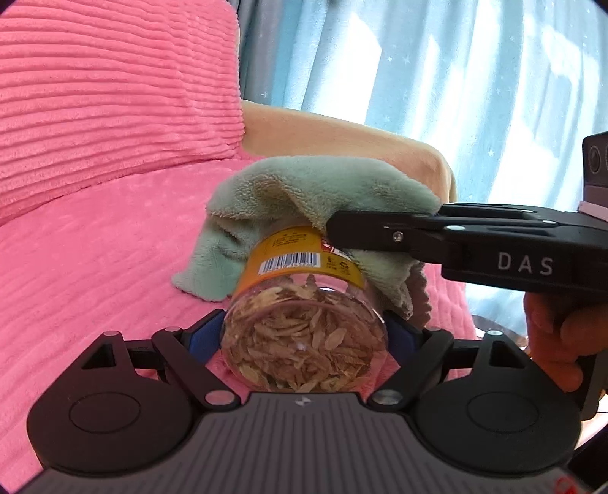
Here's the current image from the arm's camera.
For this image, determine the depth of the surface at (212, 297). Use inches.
Around 8.1 inches.
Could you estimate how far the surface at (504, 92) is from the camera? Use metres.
Around 0.565 metres.
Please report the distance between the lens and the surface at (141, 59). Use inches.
Around 13.7 inches.
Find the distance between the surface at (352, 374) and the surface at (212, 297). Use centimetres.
Around 12.7 centimetres.
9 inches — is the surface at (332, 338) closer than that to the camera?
Yep.
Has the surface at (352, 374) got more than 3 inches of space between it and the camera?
Yep.
